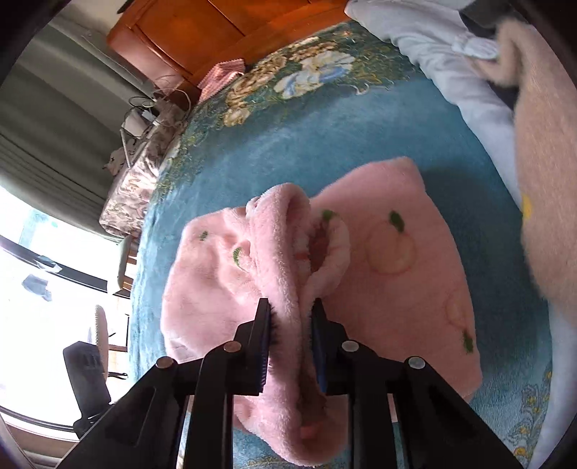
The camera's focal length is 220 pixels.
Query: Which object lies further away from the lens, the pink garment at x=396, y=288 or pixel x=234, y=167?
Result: pixel x=234, y=167
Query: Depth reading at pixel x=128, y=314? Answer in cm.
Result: 104.3 centimeters
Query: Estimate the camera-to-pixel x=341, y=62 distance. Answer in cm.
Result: 34.0 centimeters
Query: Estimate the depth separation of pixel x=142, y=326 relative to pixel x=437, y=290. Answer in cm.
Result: 25.8 centimeters
